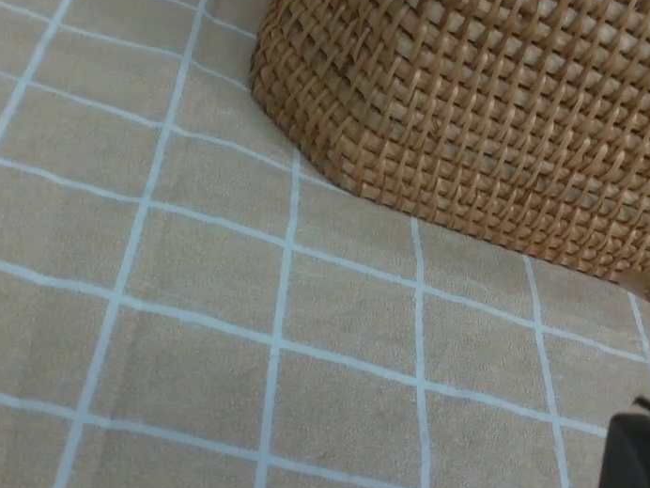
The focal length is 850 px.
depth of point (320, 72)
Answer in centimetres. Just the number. 29.4
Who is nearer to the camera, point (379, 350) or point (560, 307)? point (379, 350)
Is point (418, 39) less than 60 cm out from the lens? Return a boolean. true
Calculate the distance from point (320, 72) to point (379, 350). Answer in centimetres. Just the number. 9.8
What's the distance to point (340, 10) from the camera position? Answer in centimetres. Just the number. 28.2
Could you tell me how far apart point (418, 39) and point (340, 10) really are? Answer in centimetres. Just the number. 3.3
